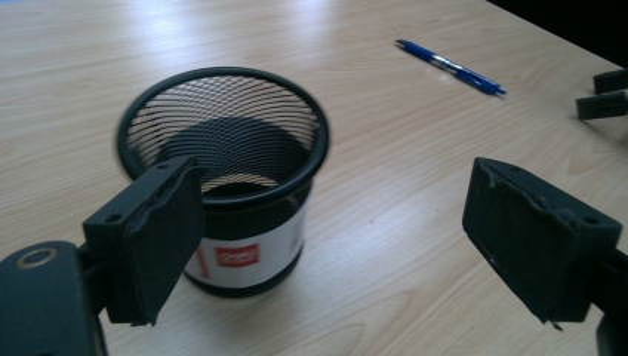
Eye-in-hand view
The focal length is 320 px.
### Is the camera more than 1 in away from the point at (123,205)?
Yep

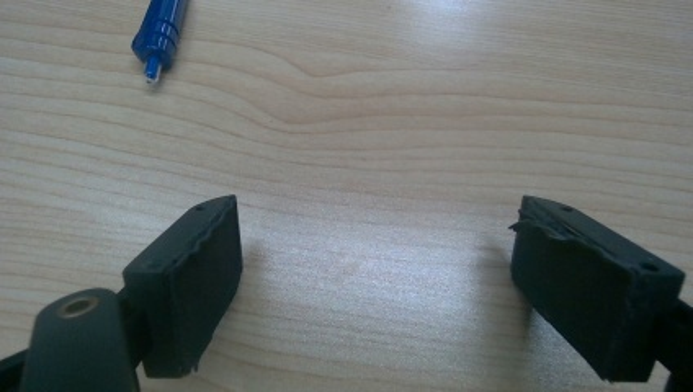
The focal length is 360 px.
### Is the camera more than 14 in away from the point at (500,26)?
Nope

